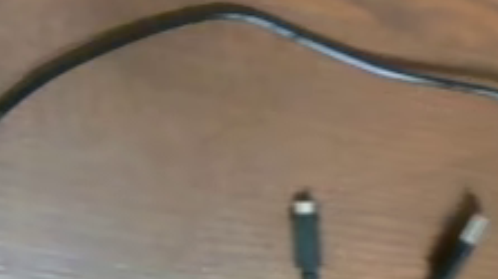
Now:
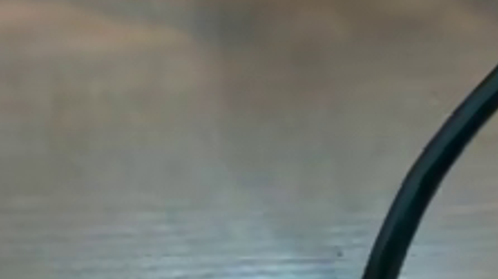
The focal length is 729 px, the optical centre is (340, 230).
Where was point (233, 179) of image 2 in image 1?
[379, 127]
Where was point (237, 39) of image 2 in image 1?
[405, 29]
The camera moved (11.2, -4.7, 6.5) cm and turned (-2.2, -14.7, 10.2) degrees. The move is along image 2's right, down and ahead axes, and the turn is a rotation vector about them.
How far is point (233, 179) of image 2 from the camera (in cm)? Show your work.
In image 1: (379, 127)
Lens distortion: small
Without the rotation = (379, 127) rotated by (2.2, 14.7, -10.2) degrees = (550, 70)
Disparity in x = 550 - 233 = 317 px
Pixels from centre = 550 - 340 = 210 px
Depth = (focal length × move right - pixels from centre × move ahead) / disparity = (729 × 11.2 - 210 × 6.5) / 317 = (8164.8 - 1365) / 317 = 6799.8 / 317 = 21.5 cm
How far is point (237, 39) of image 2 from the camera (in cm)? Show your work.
In image 1: (405, 29)
Lens distortion: small
Without the rotation = (405, 29) rotated by (2.2, 14.7, -10.2) degrees = (560, -39)
Disparity in x = 560 - 237 = 323 px
Pixels from centre = 560 - 340 = 220 px
Depth = (focal length × move right - pixels from centre × move ahead) / disparity = (729 × 11.2 - 220 × 6.5) / 323 = (8164.8 - 1430) / 323 = 6734.8 / 323 = 20.9 cm
